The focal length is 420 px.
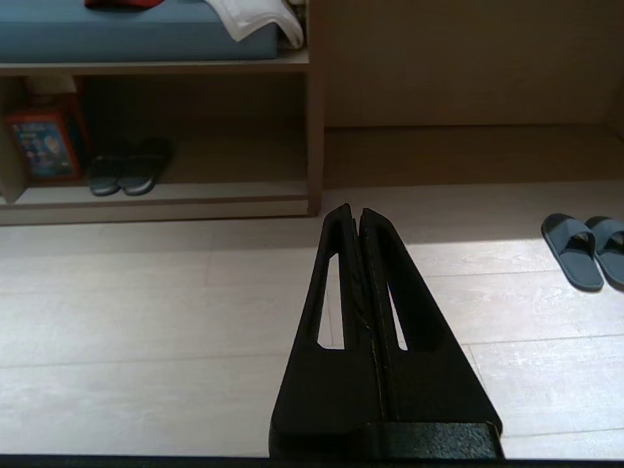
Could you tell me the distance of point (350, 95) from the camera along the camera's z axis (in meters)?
1.515

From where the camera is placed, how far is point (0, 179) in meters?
1.078

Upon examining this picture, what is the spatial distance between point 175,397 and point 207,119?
1002 millimetres

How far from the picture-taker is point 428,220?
118.7cm

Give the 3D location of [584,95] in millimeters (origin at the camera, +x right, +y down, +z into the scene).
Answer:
(1030, -522, 1542)

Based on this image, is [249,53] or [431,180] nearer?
[249,53]

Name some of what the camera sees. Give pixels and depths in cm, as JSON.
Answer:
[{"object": "slippers", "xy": [587, 251], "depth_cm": 105.4}]

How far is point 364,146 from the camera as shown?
58.51 inches

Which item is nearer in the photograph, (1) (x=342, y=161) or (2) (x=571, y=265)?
(2) (x=571, y=265)

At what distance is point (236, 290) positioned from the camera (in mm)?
991

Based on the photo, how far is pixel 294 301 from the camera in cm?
95.8

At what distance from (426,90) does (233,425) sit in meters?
1.280

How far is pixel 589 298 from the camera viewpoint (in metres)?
0.966

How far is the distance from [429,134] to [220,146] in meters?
0.767

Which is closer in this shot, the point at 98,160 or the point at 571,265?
the point at 571,265

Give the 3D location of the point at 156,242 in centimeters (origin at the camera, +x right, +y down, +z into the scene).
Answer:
(-40.8, 2.3, 111.8)

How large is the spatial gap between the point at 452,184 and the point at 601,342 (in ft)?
2.017

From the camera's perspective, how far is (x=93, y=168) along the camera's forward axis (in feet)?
3.901
